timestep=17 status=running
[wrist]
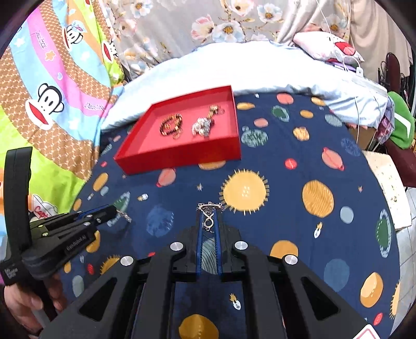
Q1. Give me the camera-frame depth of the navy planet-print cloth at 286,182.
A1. ~216 mm

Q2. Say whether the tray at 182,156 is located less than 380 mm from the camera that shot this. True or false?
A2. True

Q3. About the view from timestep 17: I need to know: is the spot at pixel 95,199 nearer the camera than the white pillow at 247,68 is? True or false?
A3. True

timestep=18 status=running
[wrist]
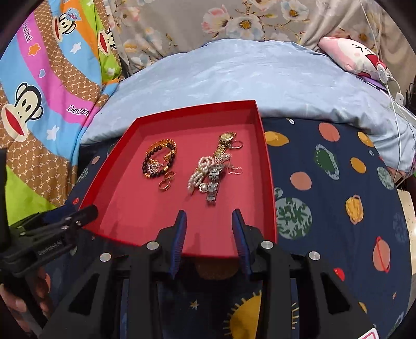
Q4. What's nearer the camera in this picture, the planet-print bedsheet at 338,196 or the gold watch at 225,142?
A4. The planet-print bedsheet

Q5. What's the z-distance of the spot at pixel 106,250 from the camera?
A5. ~177 mm

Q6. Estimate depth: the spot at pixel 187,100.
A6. ~328 mm

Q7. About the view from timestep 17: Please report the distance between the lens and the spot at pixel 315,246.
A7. ~149 mm

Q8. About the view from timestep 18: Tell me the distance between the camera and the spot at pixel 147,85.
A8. ~505 mm

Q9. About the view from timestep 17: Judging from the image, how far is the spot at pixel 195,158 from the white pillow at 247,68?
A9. ~502 mm

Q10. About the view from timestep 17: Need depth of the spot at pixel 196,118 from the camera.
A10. ~392 mm

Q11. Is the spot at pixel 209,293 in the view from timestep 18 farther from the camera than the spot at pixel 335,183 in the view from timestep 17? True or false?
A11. False

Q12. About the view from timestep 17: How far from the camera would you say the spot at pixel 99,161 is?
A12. ~410 mm

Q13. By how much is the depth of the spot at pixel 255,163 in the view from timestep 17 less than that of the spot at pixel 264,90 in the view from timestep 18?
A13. 55 mm

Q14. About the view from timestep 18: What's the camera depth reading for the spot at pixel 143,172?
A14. ~249 mm

